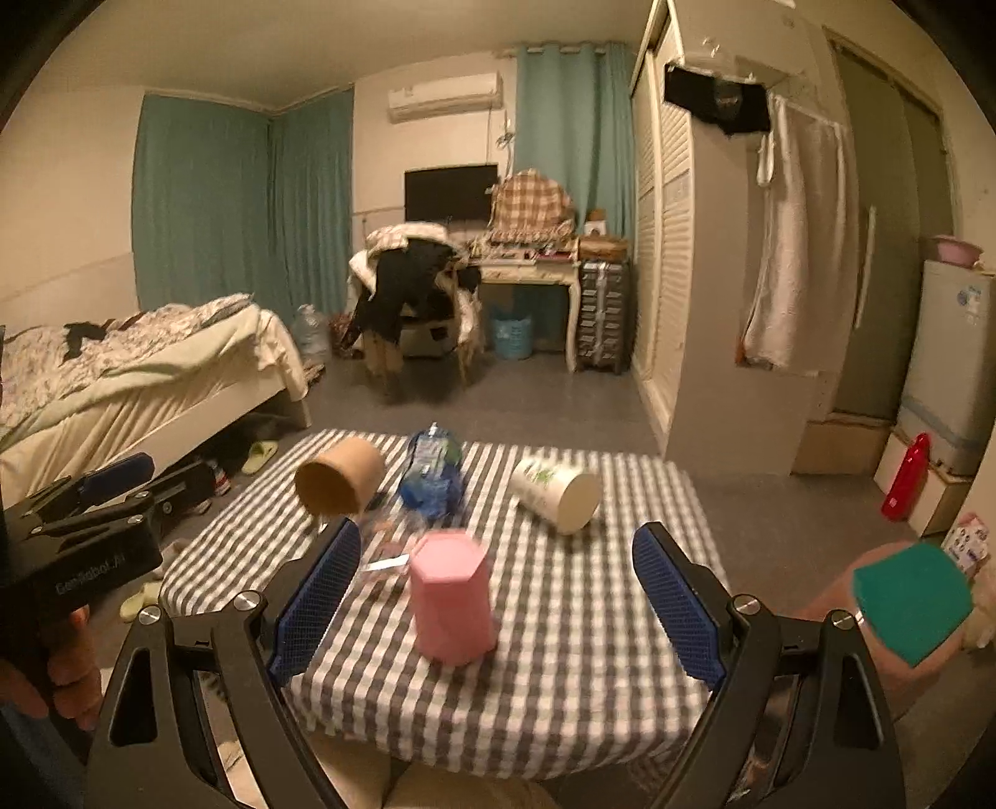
check: width of the white printed cup near <557, 495> < 3 centimeters? Answer yes or no.
=> no
The white printed cup near <557, 495>, length end to end (centimetres)?
=> 10.2 centimeters
Which is nearer in depth, the checkered table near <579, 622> or the pink hexagonal cup near <454, 597>?
=> the pink hexagonal cup
depth of the white printed cup near <557, 495>
Use centimetres.
=> 37.0 centimeters
